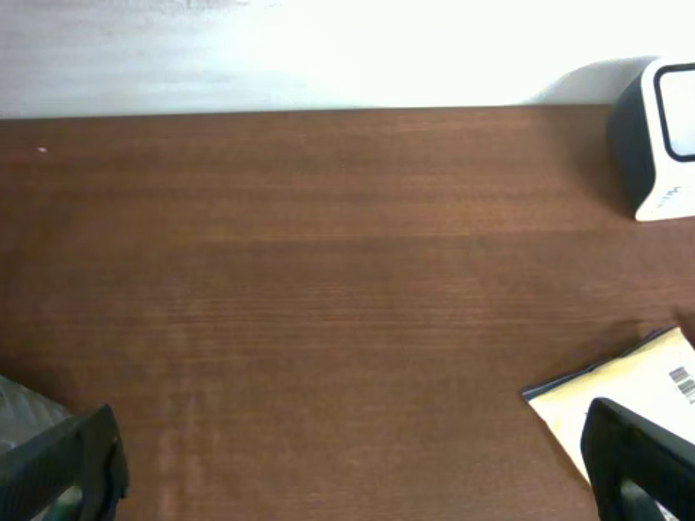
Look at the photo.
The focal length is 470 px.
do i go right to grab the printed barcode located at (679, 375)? Yes
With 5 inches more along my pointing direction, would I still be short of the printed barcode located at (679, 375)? Yes
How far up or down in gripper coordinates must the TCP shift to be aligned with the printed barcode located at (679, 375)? 6.2 inches down
